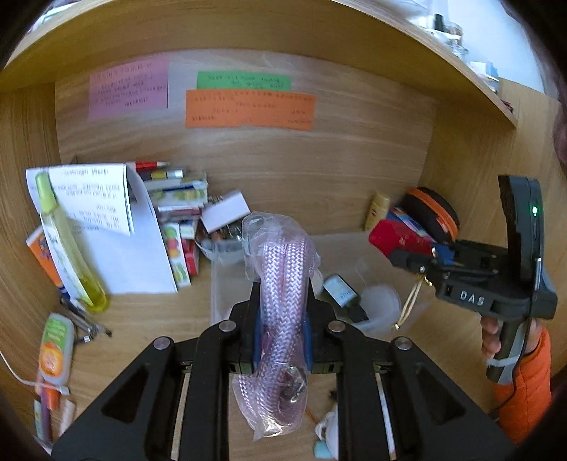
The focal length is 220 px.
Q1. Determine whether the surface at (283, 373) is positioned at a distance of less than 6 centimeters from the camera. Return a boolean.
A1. false

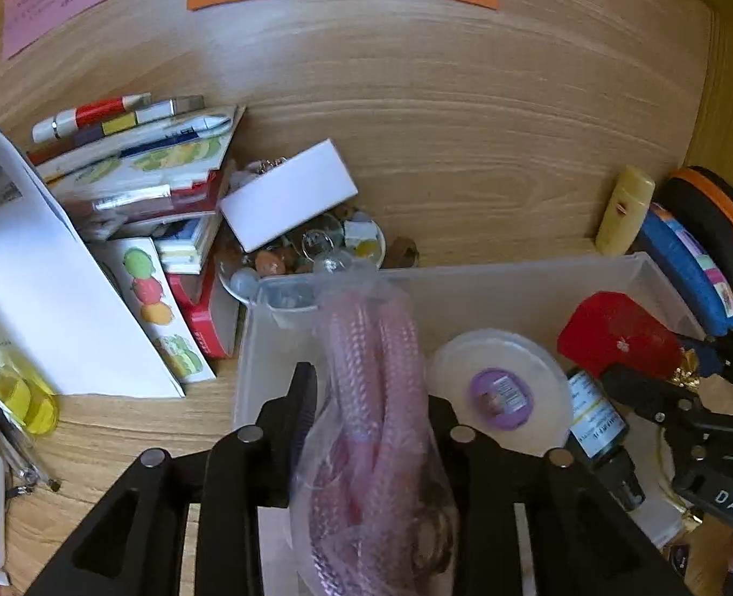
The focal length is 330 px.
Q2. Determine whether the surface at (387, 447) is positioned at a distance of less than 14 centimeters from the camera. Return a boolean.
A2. true

